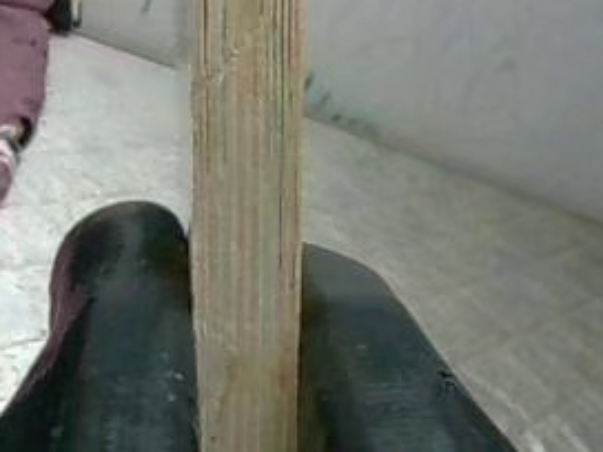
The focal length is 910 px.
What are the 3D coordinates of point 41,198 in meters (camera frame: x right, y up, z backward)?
(-0.278, 0.030, -0.934)

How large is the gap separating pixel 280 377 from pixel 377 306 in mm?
10

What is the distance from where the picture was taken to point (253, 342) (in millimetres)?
70

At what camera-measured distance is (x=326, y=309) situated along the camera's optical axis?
7.3 cm

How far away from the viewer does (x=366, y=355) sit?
0.224 feet

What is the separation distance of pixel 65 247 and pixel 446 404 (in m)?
0.038

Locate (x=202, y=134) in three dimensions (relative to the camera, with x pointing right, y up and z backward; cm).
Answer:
(-0.8, 0.7, -6.8)

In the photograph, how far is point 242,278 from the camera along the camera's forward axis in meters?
0.069

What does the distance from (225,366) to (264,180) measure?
0.57 inches

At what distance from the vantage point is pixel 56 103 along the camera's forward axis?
116.2 cm

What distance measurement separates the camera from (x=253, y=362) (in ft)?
0.229

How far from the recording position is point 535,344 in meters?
1.172

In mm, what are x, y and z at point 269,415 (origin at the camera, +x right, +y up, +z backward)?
(-3, -15, -71)

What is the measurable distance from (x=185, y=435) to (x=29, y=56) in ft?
3.898

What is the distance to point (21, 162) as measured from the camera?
98.1 cm

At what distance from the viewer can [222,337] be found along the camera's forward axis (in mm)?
69
